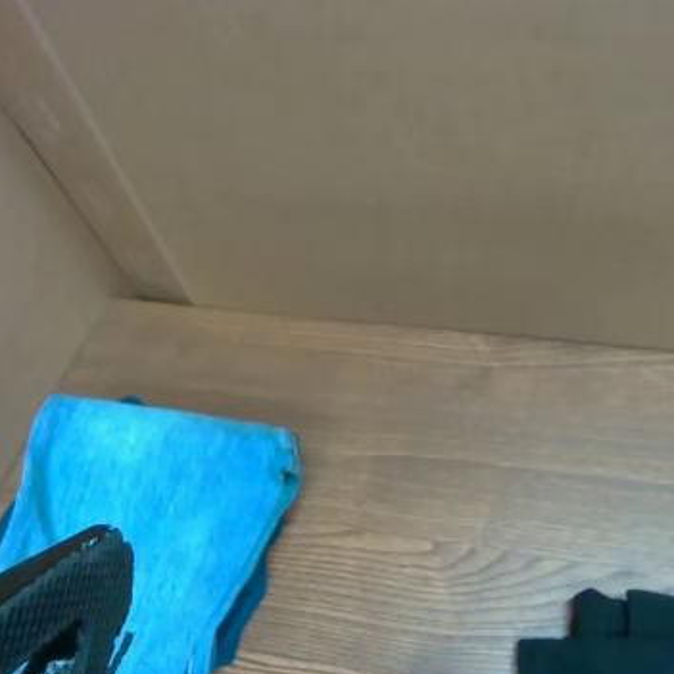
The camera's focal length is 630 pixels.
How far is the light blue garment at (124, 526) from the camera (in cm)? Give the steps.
Real span ~ 21.6 cm
Endpoints: (21, 486), (248, 575)
Span in the image = sqrt((248 - 21)**2 + (575 - 486)**2) = 244 px
Depth = focal length * real span / span in the image = 630 * 21.6 / 244 = 55.8 cm
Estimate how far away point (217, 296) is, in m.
0.78
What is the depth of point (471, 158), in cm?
54.4
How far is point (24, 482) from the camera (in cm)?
53.7
